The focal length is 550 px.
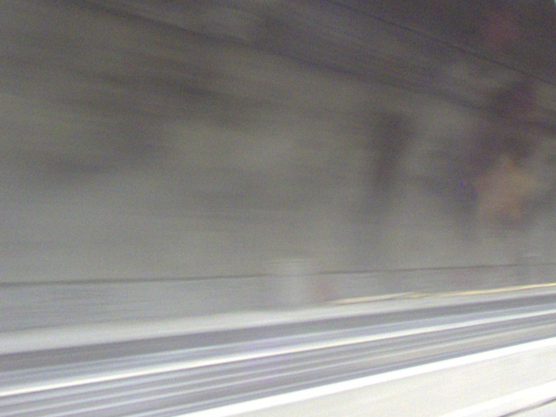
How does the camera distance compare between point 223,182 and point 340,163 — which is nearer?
point 223,182

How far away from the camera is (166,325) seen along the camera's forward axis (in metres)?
9.52

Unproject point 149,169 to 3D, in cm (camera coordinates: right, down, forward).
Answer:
(-234, -68, 1066)

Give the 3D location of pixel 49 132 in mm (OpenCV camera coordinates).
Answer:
(-3682, -1184, 9590)

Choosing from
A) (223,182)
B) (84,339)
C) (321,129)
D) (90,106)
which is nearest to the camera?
(84,339)

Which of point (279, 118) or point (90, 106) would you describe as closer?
point (90, 106)

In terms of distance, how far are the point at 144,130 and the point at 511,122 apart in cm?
1034

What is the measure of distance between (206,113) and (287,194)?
2.67 metres

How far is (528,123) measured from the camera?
620 inches

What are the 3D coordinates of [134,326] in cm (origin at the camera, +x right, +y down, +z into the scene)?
(-235, 189, 940)

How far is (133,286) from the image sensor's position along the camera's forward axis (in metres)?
10.5

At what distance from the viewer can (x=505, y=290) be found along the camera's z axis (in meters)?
15.6

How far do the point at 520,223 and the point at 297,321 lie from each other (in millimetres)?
11001

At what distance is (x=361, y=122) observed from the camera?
12.8 metres

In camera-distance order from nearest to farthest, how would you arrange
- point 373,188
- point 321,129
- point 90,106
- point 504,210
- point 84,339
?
point 84,339 → point 90,106 → point 321,129 → point 373,188 → point 504,210

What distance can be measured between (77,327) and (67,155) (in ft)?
9.10

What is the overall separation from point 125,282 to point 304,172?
448cm

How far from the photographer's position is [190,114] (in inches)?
420

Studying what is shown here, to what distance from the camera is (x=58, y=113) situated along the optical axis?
9.56 meters

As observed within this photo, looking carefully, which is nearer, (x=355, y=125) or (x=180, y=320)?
(x=180, y=320)

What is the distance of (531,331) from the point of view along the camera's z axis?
8737mm

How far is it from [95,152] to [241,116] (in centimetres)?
283

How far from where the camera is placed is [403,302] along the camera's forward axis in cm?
1257
